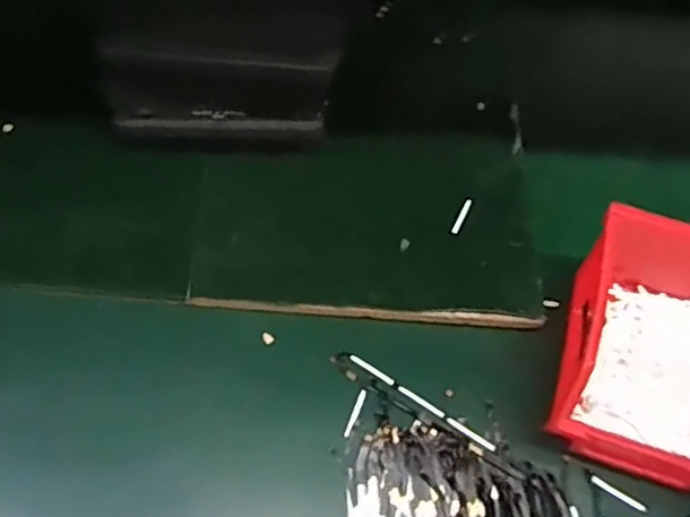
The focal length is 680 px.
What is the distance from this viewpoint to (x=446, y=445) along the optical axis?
1.402ft

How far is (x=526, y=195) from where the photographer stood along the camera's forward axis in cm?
52.2

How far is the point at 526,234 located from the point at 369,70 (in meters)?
0.181

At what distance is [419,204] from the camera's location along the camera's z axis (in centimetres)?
51.0

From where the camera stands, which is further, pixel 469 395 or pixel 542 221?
pixel 542 221

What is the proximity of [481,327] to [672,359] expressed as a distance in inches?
4.70

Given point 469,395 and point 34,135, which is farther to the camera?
point 34,135

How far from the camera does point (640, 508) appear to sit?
42.5 cm

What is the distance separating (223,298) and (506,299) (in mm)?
189

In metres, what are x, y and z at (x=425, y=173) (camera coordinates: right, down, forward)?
(0.057, -0.062, 0.525)

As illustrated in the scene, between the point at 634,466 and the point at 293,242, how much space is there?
0.252 m

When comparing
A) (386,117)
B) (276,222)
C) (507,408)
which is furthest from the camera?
(386,117)

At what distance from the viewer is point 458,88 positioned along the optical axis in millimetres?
574

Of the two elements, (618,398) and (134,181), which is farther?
(134,181)

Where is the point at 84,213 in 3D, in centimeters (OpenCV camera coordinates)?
(-19.4, -3.3, 48.1)

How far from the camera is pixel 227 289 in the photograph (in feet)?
1.512

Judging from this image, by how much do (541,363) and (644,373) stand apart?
2.40 inches

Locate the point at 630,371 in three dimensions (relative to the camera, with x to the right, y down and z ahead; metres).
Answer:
(0.178, 0.073, 0.461)

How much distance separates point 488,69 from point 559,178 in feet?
0.385

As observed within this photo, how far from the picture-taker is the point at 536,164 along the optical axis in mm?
541

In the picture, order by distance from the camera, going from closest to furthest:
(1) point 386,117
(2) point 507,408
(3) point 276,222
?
(2) point 507,408, (3) point 276,222, (1) point 386,117

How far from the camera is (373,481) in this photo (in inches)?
16.20

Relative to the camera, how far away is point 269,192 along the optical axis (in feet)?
1.640
